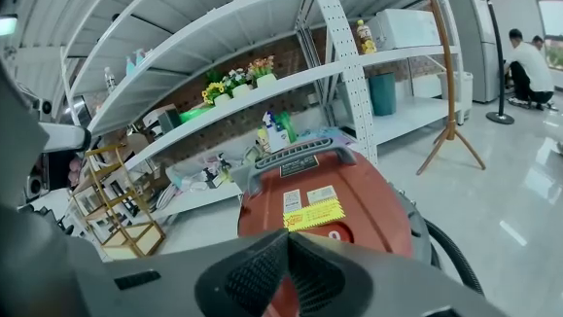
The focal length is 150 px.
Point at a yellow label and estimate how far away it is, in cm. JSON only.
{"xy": [326, 211], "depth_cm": 14.3}
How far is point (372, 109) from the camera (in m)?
0.991
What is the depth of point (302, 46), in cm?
99.0
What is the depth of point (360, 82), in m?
0.616
